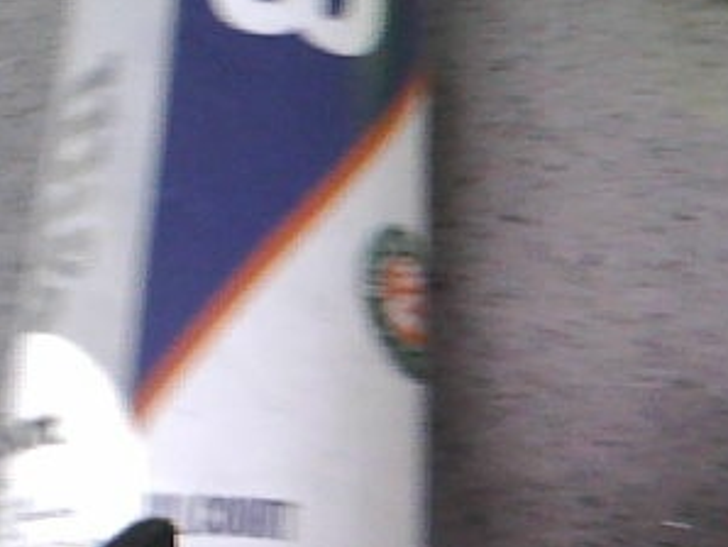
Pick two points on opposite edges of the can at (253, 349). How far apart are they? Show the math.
Actual span ≈ 7.2 cm
Endpoints: (17, 348), (427, 350)
Span in the image = √((427 − 17)² + (350 − 348)²) = 410 px
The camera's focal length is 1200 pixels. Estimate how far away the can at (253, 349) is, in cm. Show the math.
Depth = focal length × actual span ÷ span in the image = 1200 × 7.2 ÷ 410 = 21.1 cm
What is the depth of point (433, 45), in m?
0.309
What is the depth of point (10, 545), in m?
0.196
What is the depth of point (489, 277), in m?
0.282
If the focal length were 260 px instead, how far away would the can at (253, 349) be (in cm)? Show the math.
Depth = focal length × actual span ÷ span in the image = 260 × 7.2 ÷ 410 = 4.6 cm
